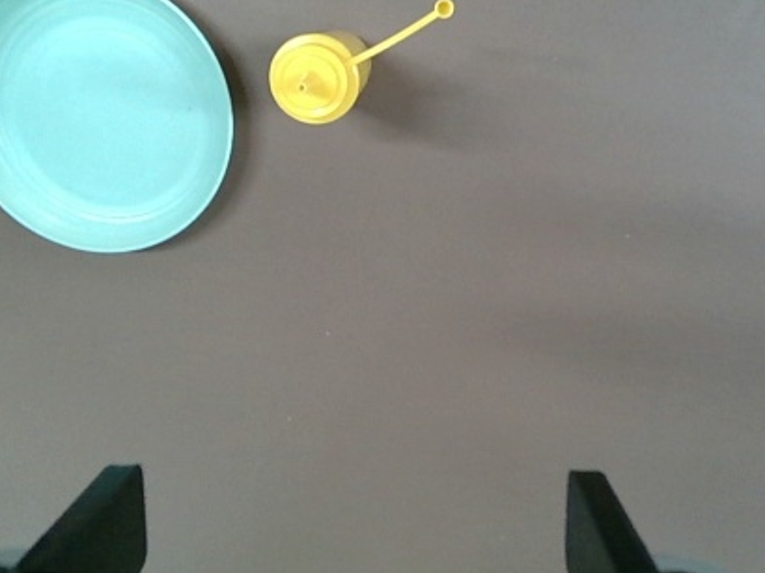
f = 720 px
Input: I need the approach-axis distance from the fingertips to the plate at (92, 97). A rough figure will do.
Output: It's 37 centimeters.
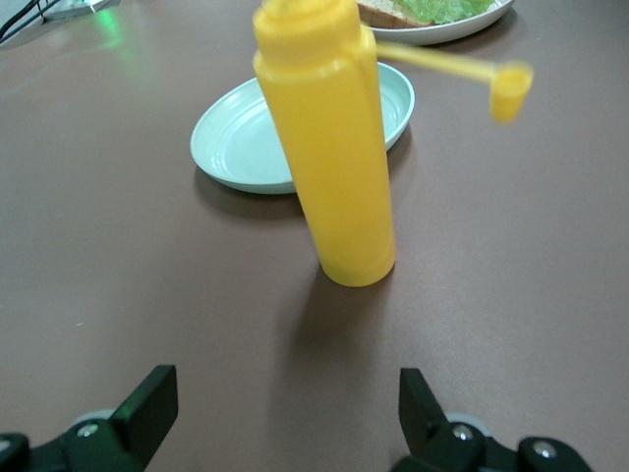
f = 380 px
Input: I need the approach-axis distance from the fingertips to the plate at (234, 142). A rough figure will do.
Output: It's 21 centimeters.
